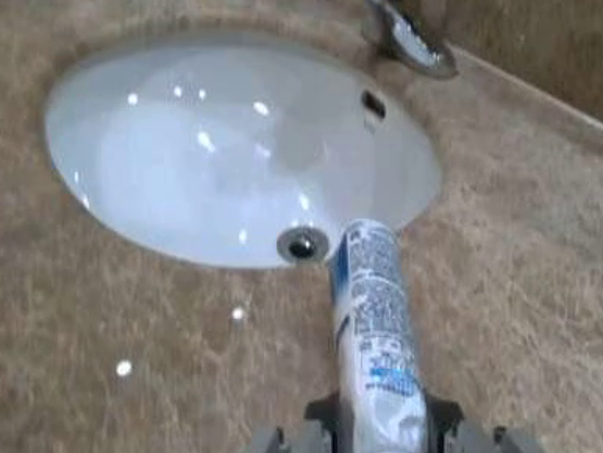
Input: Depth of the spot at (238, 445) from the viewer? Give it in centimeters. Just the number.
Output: 22.5
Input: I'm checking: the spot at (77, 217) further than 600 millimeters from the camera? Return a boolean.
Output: False
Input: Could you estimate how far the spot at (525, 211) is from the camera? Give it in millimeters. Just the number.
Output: 357
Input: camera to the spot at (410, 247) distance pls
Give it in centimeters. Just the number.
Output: 32.8
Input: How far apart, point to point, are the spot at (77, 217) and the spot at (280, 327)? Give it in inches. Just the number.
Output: 6.0
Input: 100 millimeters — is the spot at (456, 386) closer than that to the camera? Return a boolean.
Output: False
